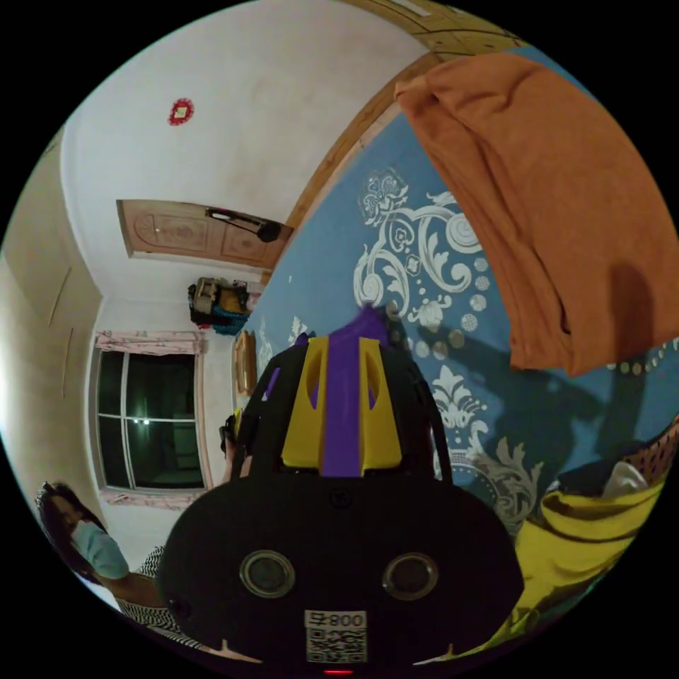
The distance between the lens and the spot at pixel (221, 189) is 1.46 metres.
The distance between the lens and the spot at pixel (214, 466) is 2.48 metres.
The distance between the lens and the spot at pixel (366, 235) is 0.32 metres.
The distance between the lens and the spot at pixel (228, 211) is 1.75 metres.
